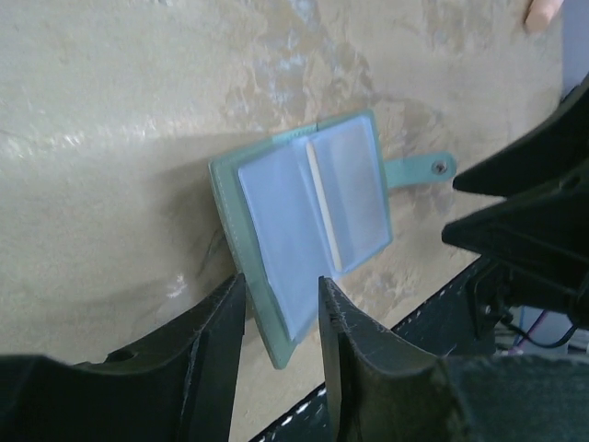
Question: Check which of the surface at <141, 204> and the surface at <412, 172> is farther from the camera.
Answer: The surface at <412, 172>.

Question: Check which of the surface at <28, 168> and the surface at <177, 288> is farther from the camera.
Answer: The surface at <177, 288>.

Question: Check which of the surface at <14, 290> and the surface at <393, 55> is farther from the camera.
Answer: The surface at <393, 55>.

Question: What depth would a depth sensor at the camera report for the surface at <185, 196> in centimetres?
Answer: About 17.4 centimeters.

